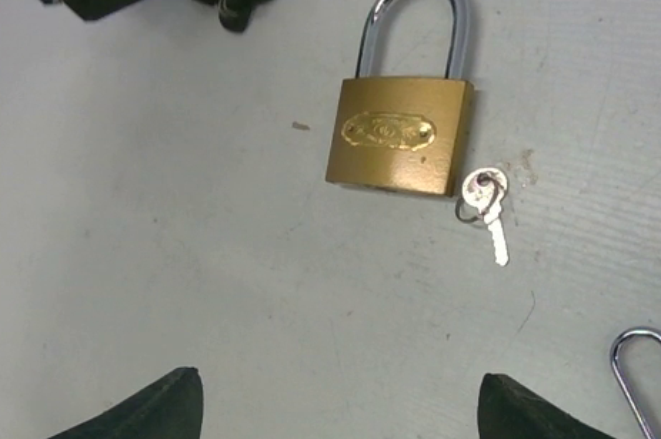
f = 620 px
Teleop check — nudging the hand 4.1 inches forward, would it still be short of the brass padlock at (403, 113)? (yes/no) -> Yes
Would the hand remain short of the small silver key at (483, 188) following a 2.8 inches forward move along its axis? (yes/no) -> Yes
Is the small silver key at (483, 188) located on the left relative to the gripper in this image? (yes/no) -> No
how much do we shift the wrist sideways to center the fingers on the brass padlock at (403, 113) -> Right 1.1 inches
